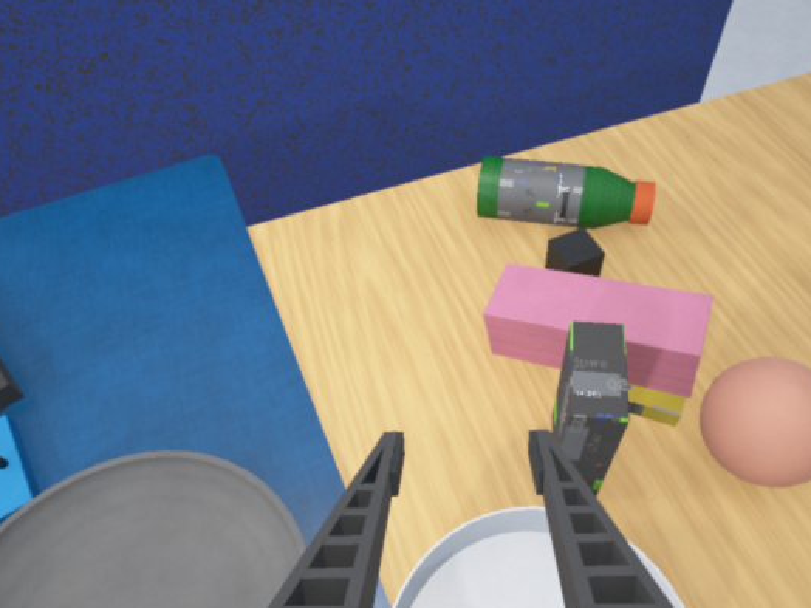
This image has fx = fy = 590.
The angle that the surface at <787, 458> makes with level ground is 60 deg.
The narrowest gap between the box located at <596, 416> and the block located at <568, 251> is 9 cm.
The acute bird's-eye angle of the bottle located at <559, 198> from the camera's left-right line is 14 deg.
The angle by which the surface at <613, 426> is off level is 88 deg.
